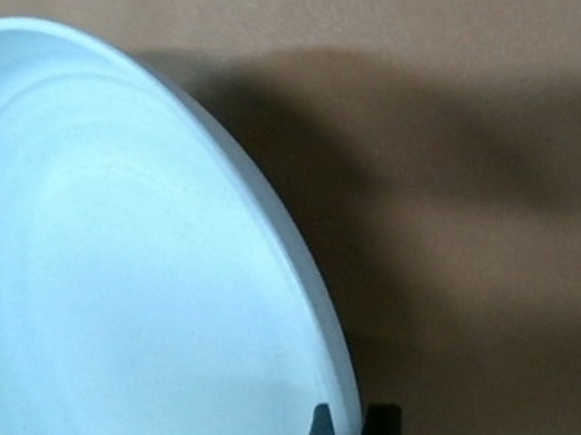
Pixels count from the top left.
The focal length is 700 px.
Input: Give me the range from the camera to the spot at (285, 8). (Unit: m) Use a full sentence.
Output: Judging by eye, the spot at (285, 8) is 0.195 metres from the camera.
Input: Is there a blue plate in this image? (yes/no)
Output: yes
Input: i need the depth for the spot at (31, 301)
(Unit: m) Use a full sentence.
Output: The spot at (31, 301) appears at a camera distance of 0.248 metres.
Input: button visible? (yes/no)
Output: no
